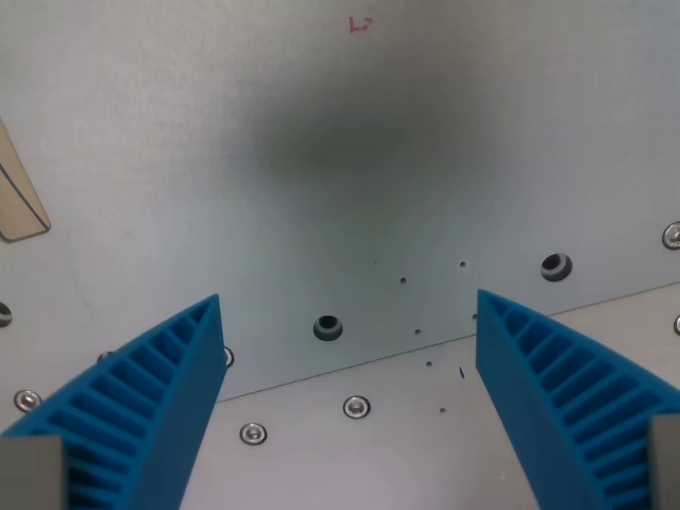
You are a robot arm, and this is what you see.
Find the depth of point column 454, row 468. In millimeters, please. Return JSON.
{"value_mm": 348}
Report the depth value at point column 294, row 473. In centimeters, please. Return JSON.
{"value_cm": 34.6}
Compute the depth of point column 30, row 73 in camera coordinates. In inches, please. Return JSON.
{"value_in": 10.1}
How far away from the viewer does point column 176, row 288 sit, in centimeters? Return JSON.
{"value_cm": 29.9}
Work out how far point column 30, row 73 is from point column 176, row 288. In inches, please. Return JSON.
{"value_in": 4.2}
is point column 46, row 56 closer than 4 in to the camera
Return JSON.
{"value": false}
